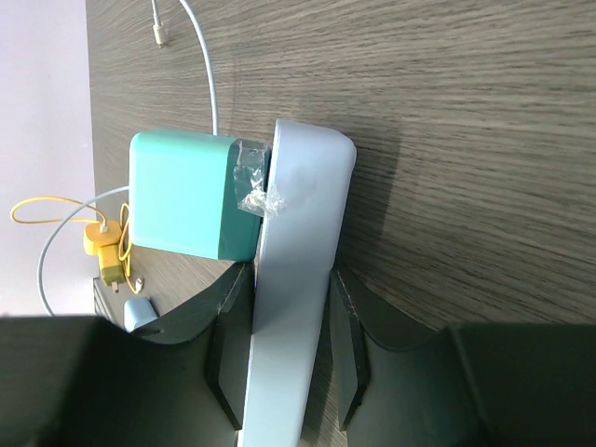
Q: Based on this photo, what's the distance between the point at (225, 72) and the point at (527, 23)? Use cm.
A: about 17.4 centimeters
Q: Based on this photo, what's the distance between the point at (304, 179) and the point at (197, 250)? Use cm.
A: about 4.4 centimeters
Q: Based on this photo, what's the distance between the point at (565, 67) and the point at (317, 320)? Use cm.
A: about 10.5 centimeters
